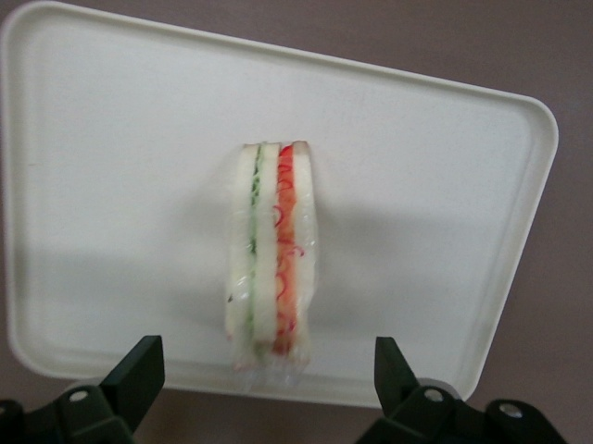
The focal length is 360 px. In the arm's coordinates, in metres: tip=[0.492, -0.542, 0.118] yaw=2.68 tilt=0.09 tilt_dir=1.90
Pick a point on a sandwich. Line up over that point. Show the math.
Sandwich: pixel (274, 259)
Spot straight below the gripper: (272, 306)
Error right in the picture ≈ 0.001 m
Error up in the picture ≈ 0.024 m
Picture right, in the arm's axes = (cos(yaw), sin(yaw)) = (cos(2.68), sin(2.68)) = (-0.895, 0.445)
Picture up, in the arm's axes = (-sin(yaw), cos(yaw)) = (-0.445, -0.895)
Move = error right × picture right + error up × picture up = 0.001 × (-0.895, 0.445) + 0.024 × (-0.445, -0.895) = (-0.012, -0.021) m
Goal = tip + move = (0.492, -0.542) + (-0.012, -0.021) = (0.480, -0.563) m
Length of the move = √((-0.012)² + (-0.021)²) = 0.024 m
Lined up to begin with (within 0.02 m)? 0.024 ≥ 0.02, so no
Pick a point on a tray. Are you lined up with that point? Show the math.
Tray: pixel (111, 185)
Spot straight below the gripper: (272, 306)
Error right in the picture ≈ -0.113 m
Error up in the picture ≈ 0.061 m
Picture right, in the arm's axes = (cos(yaw), sin(yaw)) = (cos(2.68), sin(2.68)) = (-0.895, 0.445)
Picture up, in the arm's axes = (-sin(yaw), cos(yaw)) = (-0.445, -0.895)
Move = error right × picture right + error up × picture up = -0.113 × (-0.895, 0.445) + 0.061 × (-0.445, -0.895) = (0.074, -0.105) m
Goal = tip + move = (0.492, -0.542) + (0.074, -0.105) = (0.566, -0.647) m
Length of the move = √(0.074² + (-0.105)²) = 0.128 m
Lined up (within 0.02 m)? 0.128 ≥ 0.02, so no
